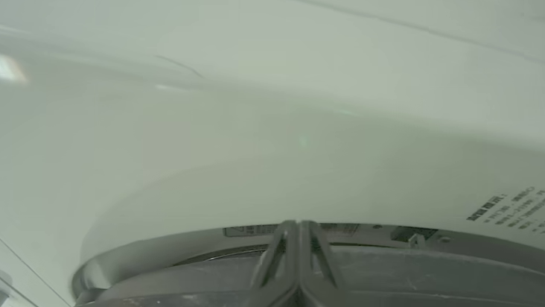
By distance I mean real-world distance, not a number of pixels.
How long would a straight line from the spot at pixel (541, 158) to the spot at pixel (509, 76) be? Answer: about 0.032 meters
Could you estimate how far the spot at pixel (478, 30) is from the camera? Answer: about 0.135 meters
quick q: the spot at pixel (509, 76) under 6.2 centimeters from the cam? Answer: nope
